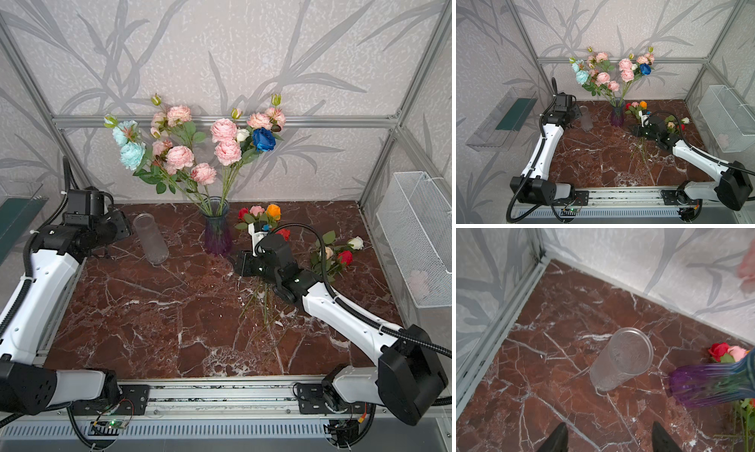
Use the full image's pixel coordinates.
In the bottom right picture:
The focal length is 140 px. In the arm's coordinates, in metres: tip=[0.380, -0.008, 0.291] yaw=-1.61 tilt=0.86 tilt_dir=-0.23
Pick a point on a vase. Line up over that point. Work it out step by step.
Vase: pixel (733, 383)
Where the gripper would land: (582, 415)
Offset right in the image ≈ 0.255 m
Offset up in the image ≈ 0.052 m
Image right, in the arm's axes = (cos(yaw), sin(yaw)) = (cos(-1.61), sin(-1.61)) = (-0.039, -0.999)
Image up, in the arm's axes = (-sin(yaw), cos(yaw)) = (0.999, -0.039)
Move = offset right × image right + offset up × image up = 0.255 × (-0.039, -0.999) + 0.052 × (0.999, -0.039) = (0.042, -0.257) m
New position = tip + move = (0.380, -0.008) + (0.042, -0.257) = (0.422, -0.265) m
Distance to move = √(0.042² + (-0.257)²) = 0.260 m
Already lined up (within 0.02 m)? 0.260 ≥ 0.02, so no
